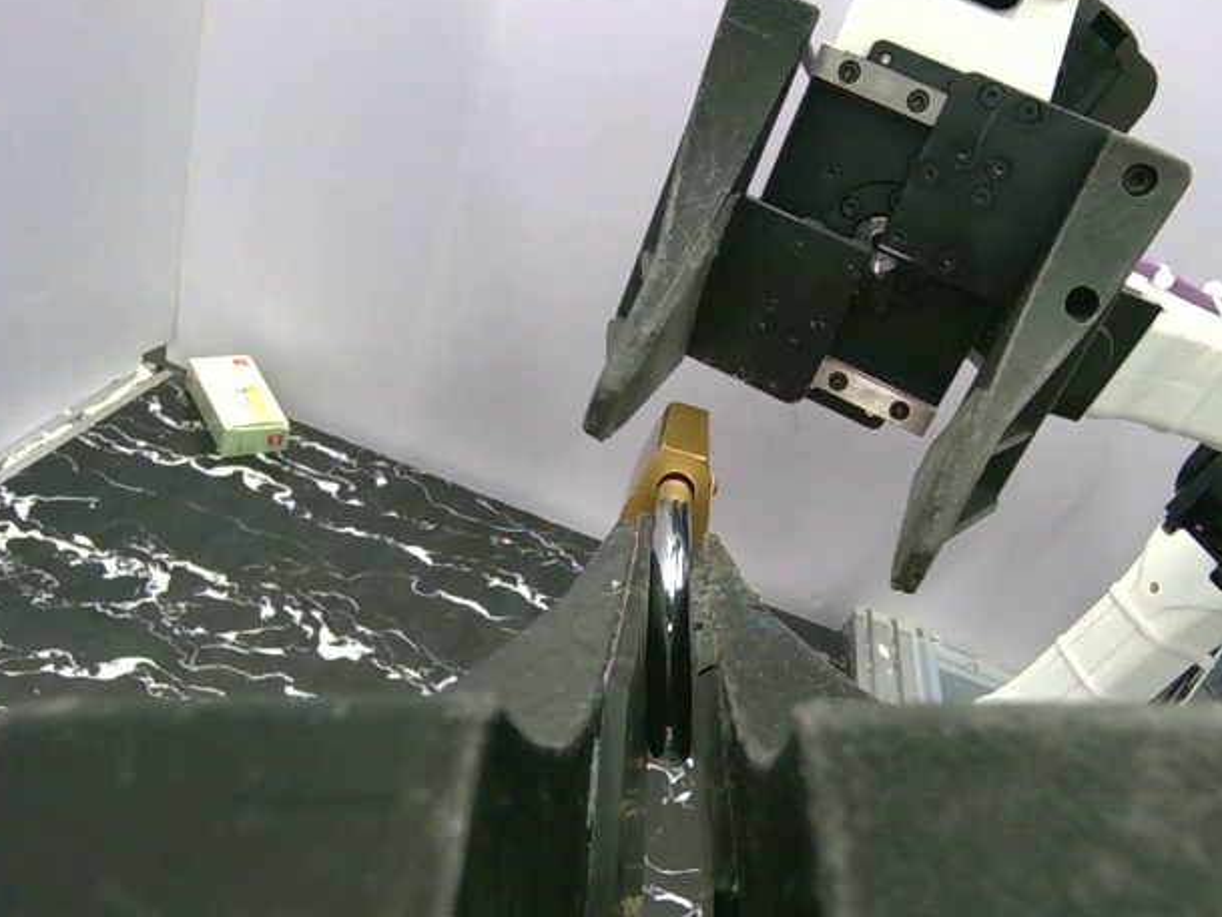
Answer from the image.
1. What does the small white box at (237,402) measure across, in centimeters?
Close to 6.3 centimeters.
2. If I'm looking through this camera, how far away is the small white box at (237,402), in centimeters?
77.8 centimeters.
